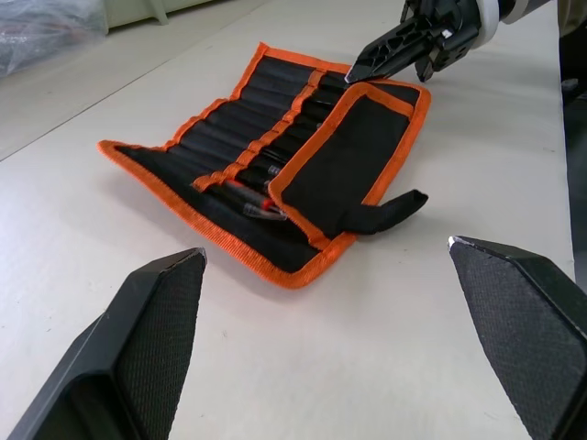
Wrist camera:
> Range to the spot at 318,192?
8.7 in
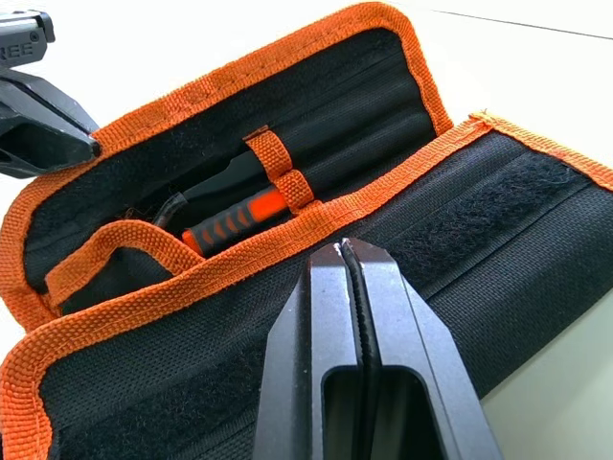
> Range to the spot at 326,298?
2.6 in
